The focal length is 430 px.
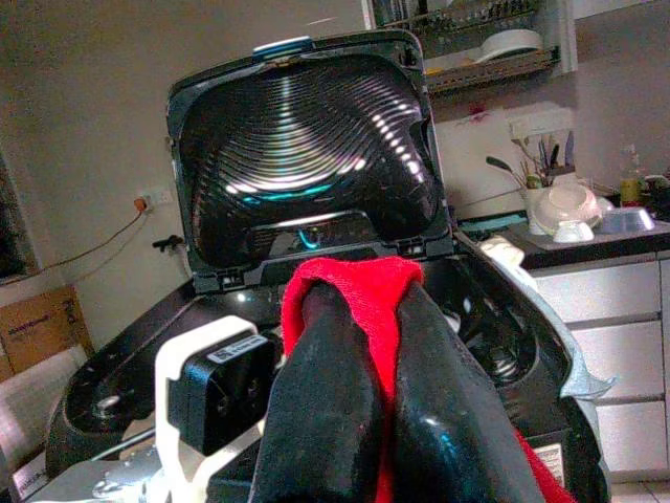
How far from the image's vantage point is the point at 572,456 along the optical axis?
0.381 metres

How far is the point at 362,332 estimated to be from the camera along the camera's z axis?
0.069 metres

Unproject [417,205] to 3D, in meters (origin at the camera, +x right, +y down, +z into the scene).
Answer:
(0.141, -0.066, 0.720)

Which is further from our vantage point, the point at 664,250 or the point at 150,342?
the point at 664,250

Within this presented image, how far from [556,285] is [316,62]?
2.287ft

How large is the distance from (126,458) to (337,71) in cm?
62.7

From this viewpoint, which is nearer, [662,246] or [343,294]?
[343,294]

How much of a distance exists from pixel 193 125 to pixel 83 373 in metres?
0.434

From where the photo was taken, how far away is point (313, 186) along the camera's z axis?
2.423 feet

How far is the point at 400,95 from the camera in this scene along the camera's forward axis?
2.288 ft

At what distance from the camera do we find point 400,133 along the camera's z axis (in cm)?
70.4

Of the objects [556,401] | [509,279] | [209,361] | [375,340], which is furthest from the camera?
[509,279]

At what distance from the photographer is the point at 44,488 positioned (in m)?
0.233

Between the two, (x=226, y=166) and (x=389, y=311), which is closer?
(x=389, y=311)

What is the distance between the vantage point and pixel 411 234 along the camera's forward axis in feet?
2.399

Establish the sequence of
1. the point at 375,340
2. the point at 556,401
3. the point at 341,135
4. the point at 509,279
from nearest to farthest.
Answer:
the point at 375,340, the point at 556,401, the point at 509,279, the point at 341,135

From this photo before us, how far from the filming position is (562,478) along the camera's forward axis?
1.252 feet

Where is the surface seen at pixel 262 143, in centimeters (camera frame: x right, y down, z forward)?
(-12.5, -17.5, 73.0)

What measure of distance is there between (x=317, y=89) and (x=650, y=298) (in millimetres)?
830

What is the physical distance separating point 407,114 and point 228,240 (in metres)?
0.392

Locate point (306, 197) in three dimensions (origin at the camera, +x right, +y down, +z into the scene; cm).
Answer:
(-5.0, -8.3, 74.7)

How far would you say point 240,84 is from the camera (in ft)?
2.352

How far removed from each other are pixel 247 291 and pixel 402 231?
321mm
